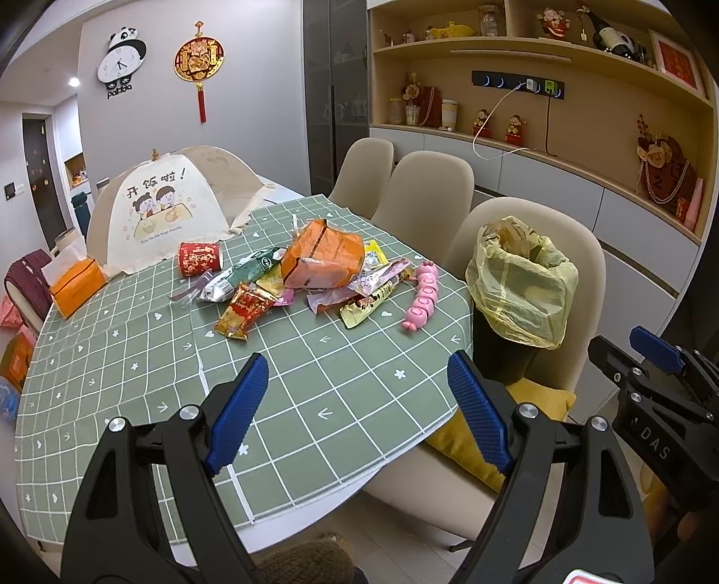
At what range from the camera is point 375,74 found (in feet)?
3.94

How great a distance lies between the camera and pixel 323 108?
1.69 meters

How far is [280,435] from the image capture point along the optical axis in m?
0.25

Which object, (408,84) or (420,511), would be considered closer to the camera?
(420,511)

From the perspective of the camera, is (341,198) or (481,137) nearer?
(481,137)

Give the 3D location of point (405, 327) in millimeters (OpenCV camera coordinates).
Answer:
(65, 56, 366)

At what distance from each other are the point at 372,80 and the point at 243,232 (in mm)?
1218

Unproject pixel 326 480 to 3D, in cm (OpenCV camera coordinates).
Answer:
(-2.9, 18.3, 21.3)

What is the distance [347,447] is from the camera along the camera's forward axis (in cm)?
24.3

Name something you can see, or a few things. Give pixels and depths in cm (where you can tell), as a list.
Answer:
- gold wrapper (370, 303): 38.9 cm
- yellow liner (523, 288): 39.0 cm
- orange tissue box (76, 288)
- red cup (199, 257): 46.2 cm
- pink ribbed strip (422, 299): 38.8 cm
- orange bag (325, 258): 42.0 cm

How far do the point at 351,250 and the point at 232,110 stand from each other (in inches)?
75.96

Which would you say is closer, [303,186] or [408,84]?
[408,84]

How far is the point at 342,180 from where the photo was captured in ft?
4.99

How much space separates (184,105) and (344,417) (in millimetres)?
2168

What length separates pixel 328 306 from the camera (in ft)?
1.30

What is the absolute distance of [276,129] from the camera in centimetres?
187.6

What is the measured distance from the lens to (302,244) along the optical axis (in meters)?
0.43

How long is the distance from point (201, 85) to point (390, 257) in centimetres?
199.3
